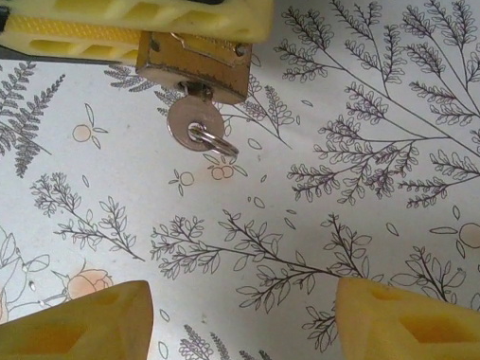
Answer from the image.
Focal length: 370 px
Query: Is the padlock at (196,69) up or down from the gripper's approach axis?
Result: up
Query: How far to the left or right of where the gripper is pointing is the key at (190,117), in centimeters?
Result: 1.5 cm left
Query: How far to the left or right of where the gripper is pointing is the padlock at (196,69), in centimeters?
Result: 1.2 cm left
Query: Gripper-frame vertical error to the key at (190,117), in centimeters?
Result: 3.7 cm up
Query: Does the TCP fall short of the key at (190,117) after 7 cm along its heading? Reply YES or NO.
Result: NO
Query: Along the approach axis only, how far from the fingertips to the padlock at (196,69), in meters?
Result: 0.024 m
